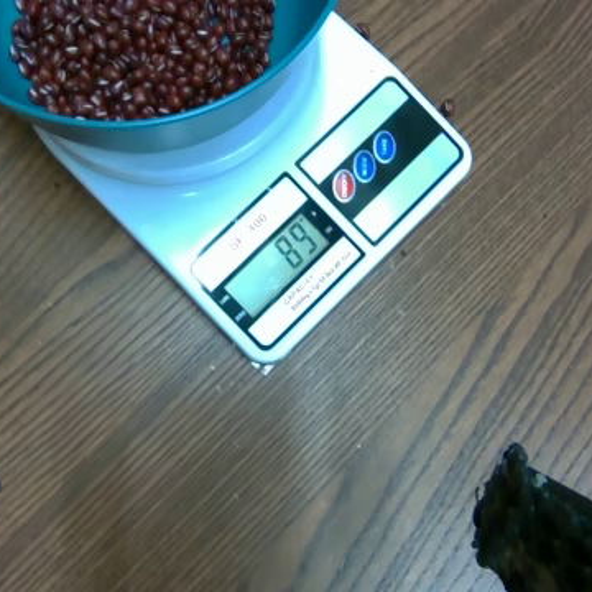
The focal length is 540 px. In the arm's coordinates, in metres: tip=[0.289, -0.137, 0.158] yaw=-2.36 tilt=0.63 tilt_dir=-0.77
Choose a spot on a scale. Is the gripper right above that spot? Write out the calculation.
Scale: pixel (268, 212)
Where the gripper would land: (242, 427)
Error right in the picture ≈ 0.012 m
Error up in the picture ≈ 0.101 m
Picture right, in the arm's axes = (cos(yaw), sin(yaw)) = (cos(-2.36), sin(-2.36)) = (-0.710, -0.704)
Picture up, in the arm's axes = (-sin(yaw), cos(yaw)) = (0.704, -0.710)
Move = error right · picture right + error up · picture up = 0.012 · (-0.710, -0.704) + 0.101 · (0.704, -0.710) = (0.063, -0.080) m
Goal = tip + move = (0.289, -0.137) + (0.063, -0.080) = (0.352, -0.217) m
Length of the move = √(0.063² + (-0.080)²) = 0.102 m
Lined up (within 0.02 m)? 0.102 ≥ 0.02, so no
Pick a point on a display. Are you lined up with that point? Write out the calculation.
Display: pixel (291, 249)
Where the gripper would land: (242, 427)
Error right in the picture ≈ 0.022 m
Error up in the picture ≈ 0.084 m
Picture right, in the arm's axes = (cos(yaw), sin(yaw)) = (cos(-2.36), sin(-2.36)) = (-0.710, -0.704)
Picture up, in the arm's axes = (-sin(yaw), cos(yaw)) = (0.704, -0.710)
Move = error right · picture right + error up · picture up = 0.022 · (-0.710, -0.704) + 0.084 · (0.704, -0.710) = (0.044, -0.075) m
Goal = tip + move = (0.289, -0.137) + (0.044, -0.075) = (0.333, -0.212) m
Length of the move = √(0.044² + (-0.075)²) = 0.087 m
Lined up (within 0.02 m)? 0.087 ≥ 0.02, so no
